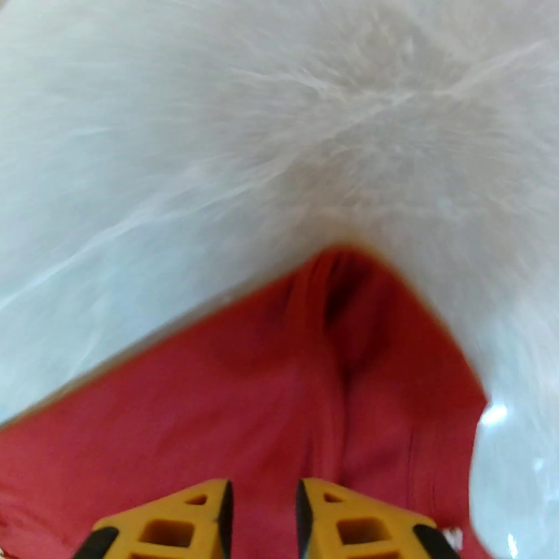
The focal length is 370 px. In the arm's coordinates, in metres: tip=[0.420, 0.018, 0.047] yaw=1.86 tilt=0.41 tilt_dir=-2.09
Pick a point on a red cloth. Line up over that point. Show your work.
Red cloth: pixel (328, 375)
Where the gripper would land: (293, 412)
Offset right in the picture ≈ 0.012 m
Offset up in the picture ≈ 0.016 m
Picture right, in the arm's axes = (cos(yaw), sin(yaw)) = (cos(1.86), sin(1.86)) = (-0.285, 0.958)
Picture up, in the arm's axes = (-sin(yaw), cos(yaw)) = (-0.958, -0.285)
Move = offset right * picture right + offset up * picture up = 0.012 * (-0.285, 0.958) + 0.016 * (-0.958, -0.285) = (-0.019, 0.007) m
Goal = tip + move = (0.420, 0.018) + (-0.019, 0.007) = (0.401, 0.025) m
Distance to move = sqrt((-0.019)^2 + 0.007^2) = 0.02025 m
Lined up to begin with (within 0.02 m)? 0.02025 >= 0.02, so no
